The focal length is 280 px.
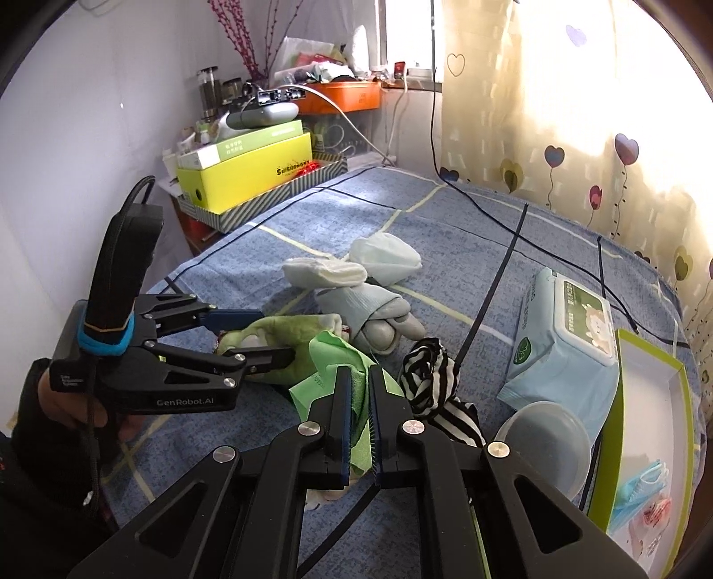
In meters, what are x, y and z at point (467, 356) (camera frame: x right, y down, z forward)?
(0.099, 0.048, 0.227)

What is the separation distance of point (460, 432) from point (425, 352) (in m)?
0.07

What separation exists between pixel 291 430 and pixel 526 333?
0.674 ft

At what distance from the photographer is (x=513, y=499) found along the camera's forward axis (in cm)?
4.5

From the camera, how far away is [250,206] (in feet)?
1.37

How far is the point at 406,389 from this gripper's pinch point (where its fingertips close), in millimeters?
63

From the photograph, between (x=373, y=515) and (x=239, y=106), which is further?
(x=239, y=106)

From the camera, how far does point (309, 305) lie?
27.5 cm

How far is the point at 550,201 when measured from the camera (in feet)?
1.40

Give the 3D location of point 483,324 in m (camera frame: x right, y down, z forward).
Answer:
(0.126, 0.021, 0.249)

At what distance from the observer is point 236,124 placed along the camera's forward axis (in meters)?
0.44

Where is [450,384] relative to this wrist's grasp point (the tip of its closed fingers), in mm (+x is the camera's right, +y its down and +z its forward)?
(60, 16, 35)

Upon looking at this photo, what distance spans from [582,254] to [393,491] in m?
0.45

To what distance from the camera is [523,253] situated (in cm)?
33.4

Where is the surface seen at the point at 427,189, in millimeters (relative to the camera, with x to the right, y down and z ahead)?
(136, -213, 475)

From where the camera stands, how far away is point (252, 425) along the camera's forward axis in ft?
0.62

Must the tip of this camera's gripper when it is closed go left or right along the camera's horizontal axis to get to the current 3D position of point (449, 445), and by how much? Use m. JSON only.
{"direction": "right", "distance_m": 0.026}

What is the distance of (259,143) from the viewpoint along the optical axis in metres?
0.44

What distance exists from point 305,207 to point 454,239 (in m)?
0.23

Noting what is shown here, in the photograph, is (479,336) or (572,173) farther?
(572,173)

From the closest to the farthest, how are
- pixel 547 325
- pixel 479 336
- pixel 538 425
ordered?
pixel 538 425 → pixel 547 325 → pixel 479 336

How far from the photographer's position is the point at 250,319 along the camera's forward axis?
22.8cm

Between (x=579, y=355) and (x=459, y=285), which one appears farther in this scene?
(x=459, y=285)

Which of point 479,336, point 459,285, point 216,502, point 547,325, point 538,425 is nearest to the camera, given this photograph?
point 216,502

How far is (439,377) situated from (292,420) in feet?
0.37

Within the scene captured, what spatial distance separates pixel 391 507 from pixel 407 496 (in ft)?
0.04

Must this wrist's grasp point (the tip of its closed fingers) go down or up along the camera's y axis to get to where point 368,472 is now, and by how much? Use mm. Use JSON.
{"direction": "down", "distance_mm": 80}
